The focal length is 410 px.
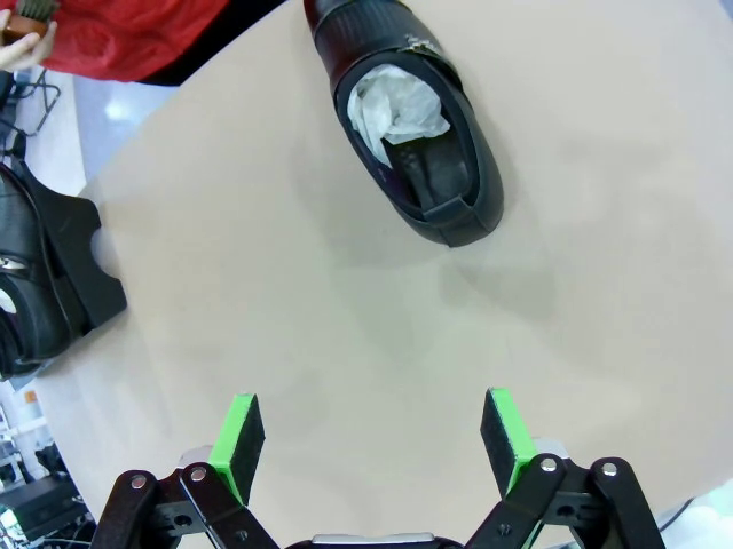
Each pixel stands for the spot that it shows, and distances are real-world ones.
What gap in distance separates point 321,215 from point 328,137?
6.9 centimetres

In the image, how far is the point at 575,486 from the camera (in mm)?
82

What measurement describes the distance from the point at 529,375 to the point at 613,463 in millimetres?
239

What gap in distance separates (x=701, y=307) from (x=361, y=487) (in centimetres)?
35.0

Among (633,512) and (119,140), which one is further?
(119,140)

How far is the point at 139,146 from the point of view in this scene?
1.443 feet

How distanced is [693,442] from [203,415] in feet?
1.671

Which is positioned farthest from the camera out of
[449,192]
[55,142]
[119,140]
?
[55,142]

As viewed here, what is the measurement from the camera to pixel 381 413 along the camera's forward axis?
1.182 feet

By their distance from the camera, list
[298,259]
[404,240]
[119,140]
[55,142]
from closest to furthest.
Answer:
1. [404,240]
2. [298,259]
3. [119,140]
4. [55,142]

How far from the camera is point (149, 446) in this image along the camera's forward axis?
50.3cm

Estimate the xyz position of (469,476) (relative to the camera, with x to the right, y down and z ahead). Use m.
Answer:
(0.092, 0.173, 0.337)

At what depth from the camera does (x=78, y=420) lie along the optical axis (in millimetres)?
585

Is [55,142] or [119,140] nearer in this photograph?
[119,140]

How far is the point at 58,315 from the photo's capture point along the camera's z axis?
1.262 ft

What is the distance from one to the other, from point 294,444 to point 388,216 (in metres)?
0.248

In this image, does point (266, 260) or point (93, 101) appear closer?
point (266, 260)

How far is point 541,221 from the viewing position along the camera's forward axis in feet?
0.958

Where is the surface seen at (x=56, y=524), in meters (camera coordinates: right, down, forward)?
(-1.958, 1.528, 1.757)

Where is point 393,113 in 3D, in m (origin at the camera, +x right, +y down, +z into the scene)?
(0.019, -0.117, 0.271)

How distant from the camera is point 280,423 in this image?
0.405m

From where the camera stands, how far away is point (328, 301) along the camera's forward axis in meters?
0.366

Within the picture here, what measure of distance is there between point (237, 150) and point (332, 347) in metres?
0.213
